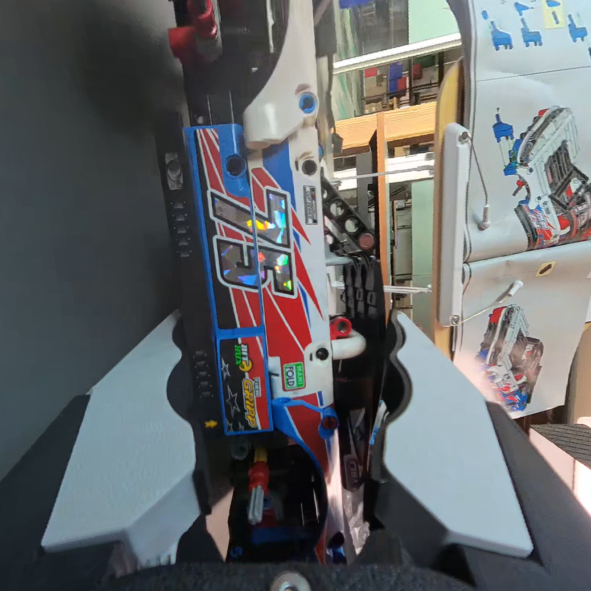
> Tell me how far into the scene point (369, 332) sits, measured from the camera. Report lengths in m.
0.127 m
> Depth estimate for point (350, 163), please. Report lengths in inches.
83.8 in
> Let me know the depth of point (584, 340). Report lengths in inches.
135.9 in
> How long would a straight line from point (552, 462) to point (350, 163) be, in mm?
1889 mm
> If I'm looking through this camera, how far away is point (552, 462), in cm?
50.0 cm
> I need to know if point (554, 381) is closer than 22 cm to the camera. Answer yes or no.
no
